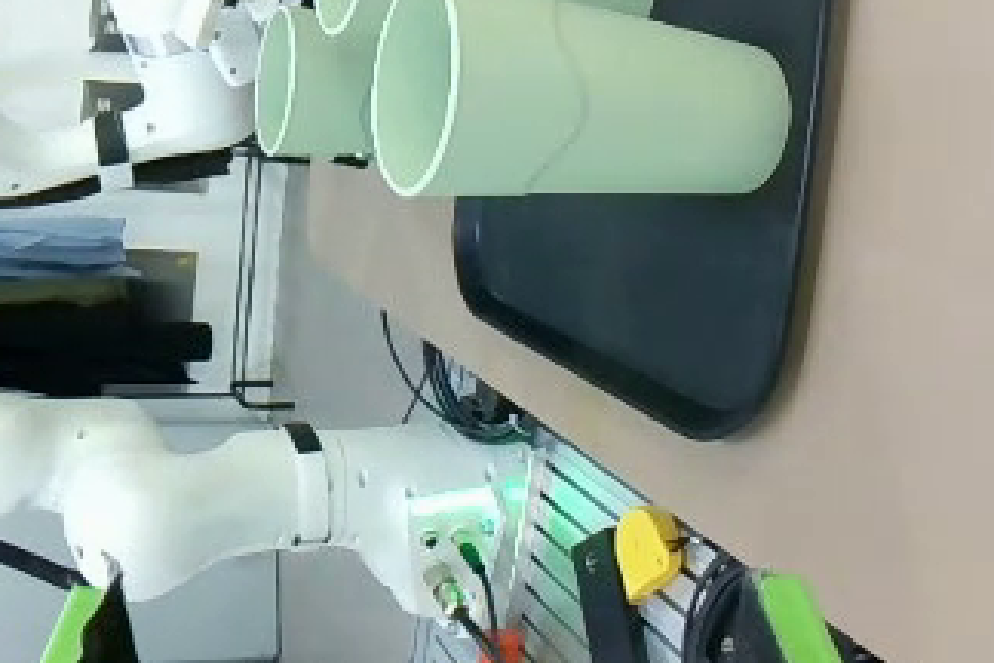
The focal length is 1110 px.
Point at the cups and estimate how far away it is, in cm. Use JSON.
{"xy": [578, 99], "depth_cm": 39.9}
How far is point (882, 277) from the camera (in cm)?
39.6
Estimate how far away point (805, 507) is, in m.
0.432
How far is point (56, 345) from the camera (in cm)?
417.3
